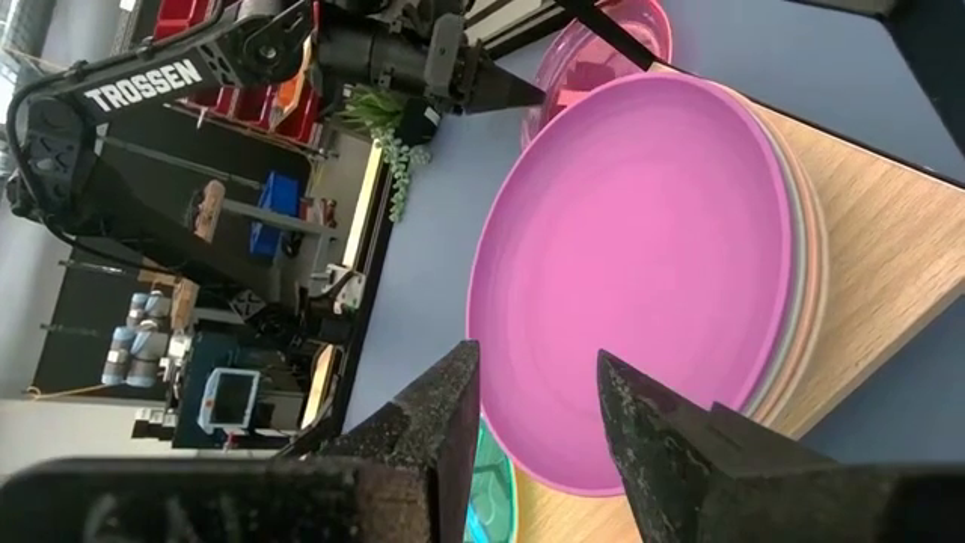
**How long is a straight line from the fingertips to the purple plate at x=634, y=258, in centimeters?**
14.8

